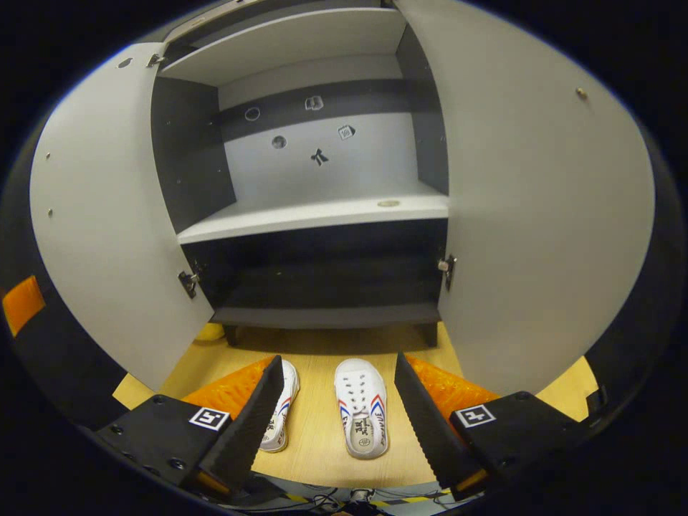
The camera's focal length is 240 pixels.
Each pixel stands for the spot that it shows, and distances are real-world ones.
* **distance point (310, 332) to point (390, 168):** 48.5 centimetres
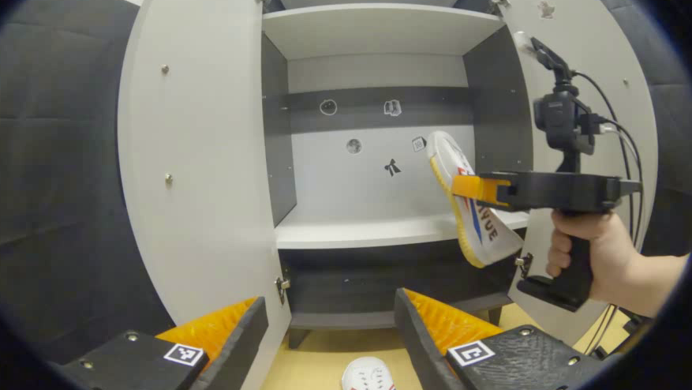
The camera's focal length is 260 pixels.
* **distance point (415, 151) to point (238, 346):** 47.9 centimetres
